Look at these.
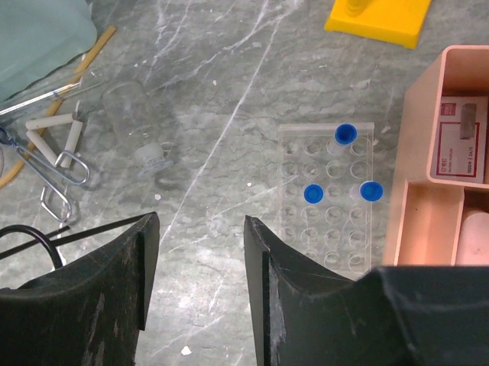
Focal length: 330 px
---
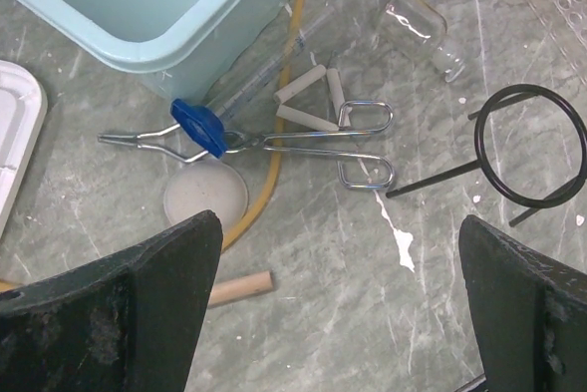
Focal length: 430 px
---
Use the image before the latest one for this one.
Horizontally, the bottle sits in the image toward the left.
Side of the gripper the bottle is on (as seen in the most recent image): right
